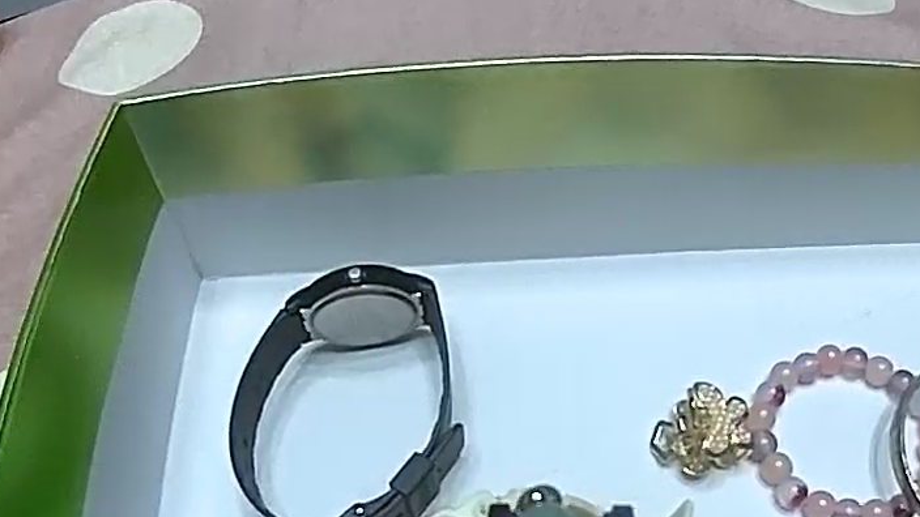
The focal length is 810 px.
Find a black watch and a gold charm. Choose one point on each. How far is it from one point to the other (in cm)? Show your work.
Black watch: pixel (370, 306), depth ≈ 20.1 cm
Gold charm: pixel (703, 435), depth ≈ 19.4 cm
Gap in the image plane ≈ 9.0 cm
Depth gap = 20.1 − 19.4 = 0.7 cm
Total distance = √(gap in the image plane² + depth gap²) = √(9.0² + 0.7²) = 9.0 cm
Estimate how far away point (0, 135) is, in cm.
27.9
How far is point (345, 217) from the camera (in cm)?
21.5
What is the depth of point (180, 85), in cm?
29.4
